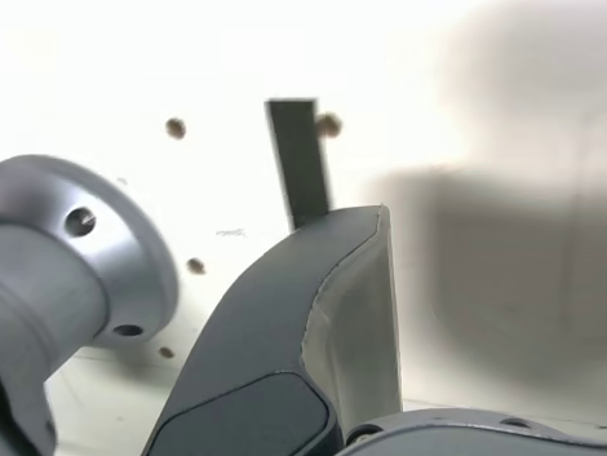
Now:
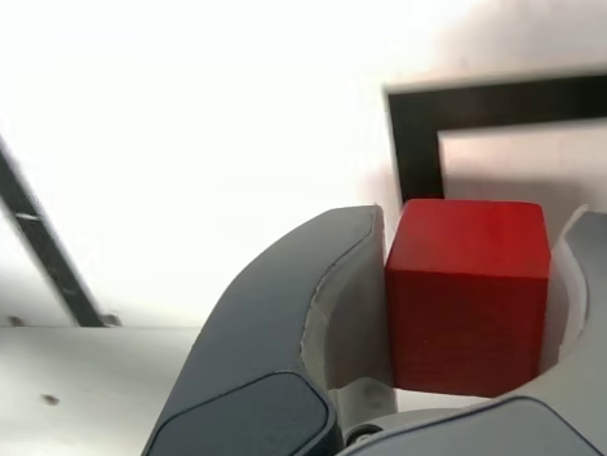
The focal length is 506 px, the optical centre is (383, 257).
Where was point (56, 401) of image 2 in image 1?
hidden
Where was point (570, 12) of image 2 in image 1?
out of view
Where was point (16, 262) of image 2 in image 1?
hidden
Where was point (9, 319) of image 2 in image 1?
hidden
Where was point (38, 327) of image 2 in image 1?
hidden
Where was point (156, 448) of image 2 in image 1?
on the gripper
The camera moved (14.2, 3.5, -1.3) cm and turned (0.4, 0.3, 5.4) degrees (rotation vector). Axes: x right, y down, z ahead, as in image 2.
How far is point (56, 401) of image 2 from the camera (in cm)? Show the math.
Match in image 1: hidden, so can't triangulate
Estimated depth ≈ 32.0 cm
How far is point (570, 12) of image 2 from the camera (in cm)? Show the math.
Match in image 1: out of view, so can't triangulate
Estimated depth ≈ 15.3 cm
